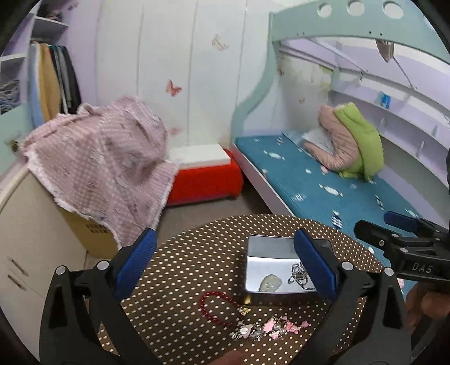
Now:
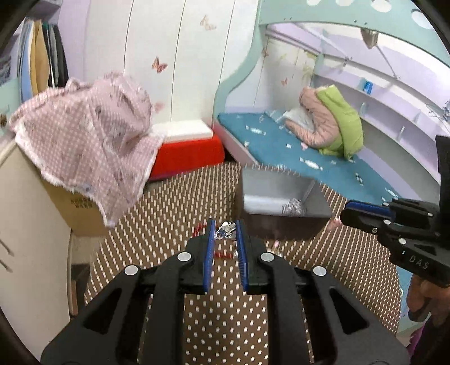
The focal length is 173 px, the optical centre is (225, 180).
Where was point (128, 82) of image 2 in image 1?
[141, 109]
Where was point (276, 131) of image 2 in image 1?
[294, 155]
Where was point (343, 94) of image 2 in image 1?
[361, 111]
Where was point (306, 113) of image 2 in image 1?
[325, 134]
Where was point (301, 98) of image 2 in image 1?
[319, 118]
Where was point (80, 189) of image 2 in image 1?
[95, 218]
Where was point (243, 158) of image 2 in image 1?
[261, 187]
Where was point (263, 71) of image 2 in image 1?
[279, 90]
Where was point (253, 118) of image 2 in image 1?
[271, 141]
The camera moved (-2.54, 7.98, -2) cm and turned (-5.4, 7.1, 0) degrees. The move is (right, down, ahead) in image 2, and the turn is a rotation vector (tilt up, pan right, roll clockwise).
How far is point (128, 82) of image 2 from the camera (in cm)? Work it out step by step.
In image 1: (141, 109)
Lens distortion: too large to triangulate
Depth ≈ 81.7 cm
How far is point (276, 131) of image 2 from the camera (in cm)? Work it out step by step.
In image 1: (294, 155)
Lens distortion: too large to triangulate
Depth ≈ 136.4 cm
